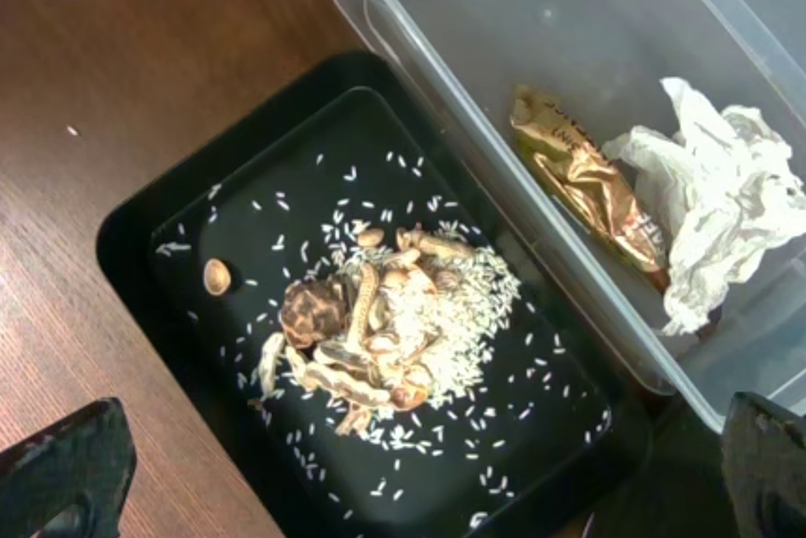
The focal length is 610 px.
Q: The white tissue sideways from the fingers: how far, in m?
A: right 0.146 meters
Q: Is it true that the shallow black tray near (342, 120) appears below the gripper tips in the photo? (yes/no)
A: no
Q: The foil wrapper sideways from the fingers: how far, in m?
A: right 0.071 meters
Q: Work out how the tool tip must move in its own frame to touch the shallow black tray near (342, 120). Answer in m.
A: left 0.054 meters / down 0.038 meters / forward 0.278 meters
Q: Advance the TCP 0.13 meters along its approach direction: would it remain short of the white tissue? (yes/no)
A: yes
